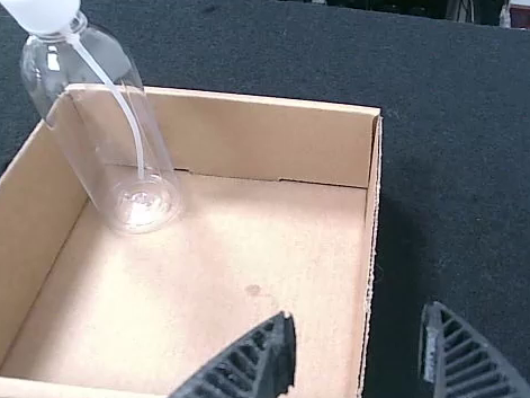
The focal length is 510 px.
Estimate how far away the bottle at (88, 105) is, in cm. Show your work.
True size ≈ 3.9 cm
Edge pixels: (49, 127), (139, 78)
Apparent size = √((139 - 49)² + (127 - 78)²) = 102 px
Depth = focal length × true size / apparent size = 510 × 3.9 / 102 = 19.5 cm
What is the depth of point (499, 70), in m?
0.32
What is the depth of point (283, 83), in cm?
31.1
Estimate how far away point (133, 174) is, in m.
0.22
